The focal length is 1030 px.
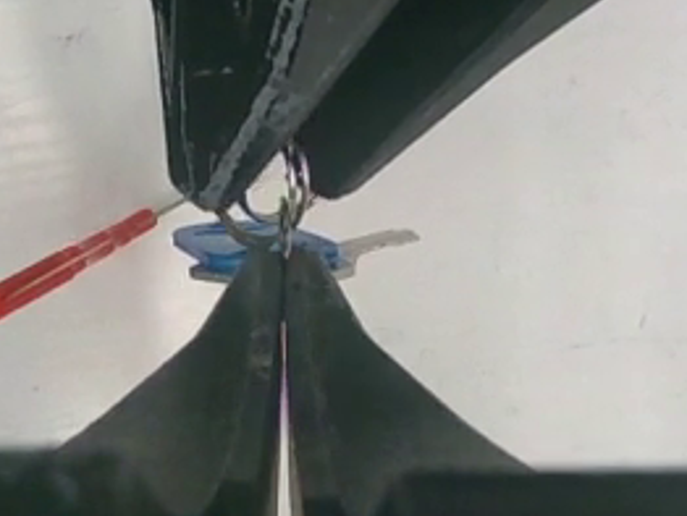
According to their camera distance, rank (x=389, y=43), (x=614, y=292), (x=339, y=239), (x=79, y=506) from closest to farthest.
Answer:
1. (x=79, y=506)
2. (x=389, y=43)
3. (x=339, y=239)
4. (x=614, y=292)

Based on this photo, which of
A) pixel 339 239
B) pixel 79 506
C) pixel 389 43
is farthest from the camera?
pixel 339 239

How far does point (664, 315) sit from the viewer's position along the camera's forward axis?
0.361 metres

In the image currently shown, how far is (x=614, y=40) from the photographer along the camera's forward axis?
1.157 feet

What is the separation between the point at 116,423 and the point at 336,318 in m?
0.036

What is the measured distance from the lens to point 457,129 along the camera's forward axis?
0.335 meters

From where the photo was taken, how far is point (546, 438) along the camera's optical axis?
0.348 m

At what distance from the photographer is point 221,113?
5.20 inches

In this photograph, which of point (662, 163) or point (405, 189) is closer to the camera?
point (405, 189)

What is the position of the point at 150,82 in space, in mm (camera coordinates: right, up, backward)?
(-58, 53, -304)

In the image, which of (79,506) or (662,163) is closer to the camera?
(79,506)

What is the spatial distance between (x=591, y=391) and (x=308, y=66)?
0.851 feet

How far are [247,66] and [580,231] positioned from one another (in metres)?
0.245

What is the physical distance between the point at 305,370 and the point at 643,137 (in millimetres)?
283

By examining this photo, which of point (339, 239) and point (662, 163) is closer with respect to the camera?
point (339, 239)

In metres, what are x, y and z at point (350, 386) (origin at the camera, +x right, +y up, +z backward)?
(0.000, -0.012, -0.096)

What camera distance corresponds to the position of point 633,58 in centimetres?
35.5

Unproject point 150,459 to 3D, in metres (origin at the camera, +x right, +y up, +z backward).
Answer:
(-0.015, -0.015, -0.078)

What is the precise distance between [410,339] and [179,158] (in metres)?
0.197

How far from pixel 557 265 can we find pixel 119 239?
0.145 meters

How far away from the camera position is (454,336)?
0.337 m

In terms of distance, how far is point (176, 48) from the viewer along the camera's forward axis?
0.136 m

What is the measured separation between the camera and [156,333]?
0.307 meters
